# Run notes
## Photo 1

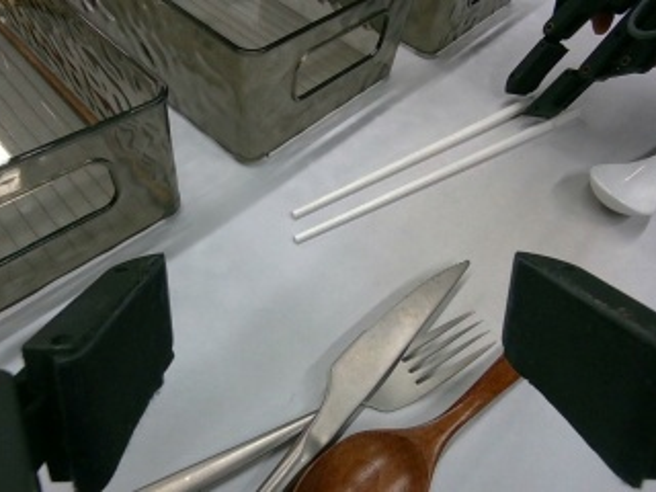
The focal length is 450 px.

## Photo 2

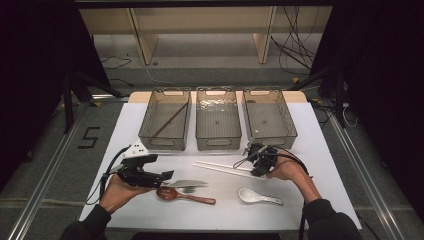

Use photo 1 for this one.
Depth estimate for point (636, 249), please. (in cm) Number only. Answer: 27.6
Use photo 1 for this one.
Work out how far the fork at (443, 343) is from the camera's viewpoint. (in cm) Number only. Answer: 22.1
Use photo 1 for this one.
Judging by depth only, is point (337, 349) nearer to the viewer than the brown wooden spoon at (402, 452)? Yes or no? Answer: No.
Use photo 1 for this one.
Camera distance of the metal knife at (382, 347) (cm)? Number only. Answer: 20.8
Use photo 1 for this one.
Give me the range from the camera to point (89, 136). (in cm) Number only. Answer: 16.4
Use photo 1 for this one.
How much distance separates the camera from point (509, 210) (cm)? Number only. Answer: 27.9
